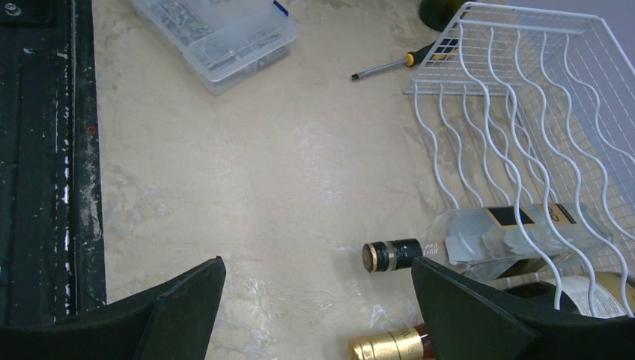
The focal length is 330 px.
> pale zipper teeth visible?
Nope
> Find a black cap. Give the pixel, then the depth in mm.
(403, 253), 313 mm
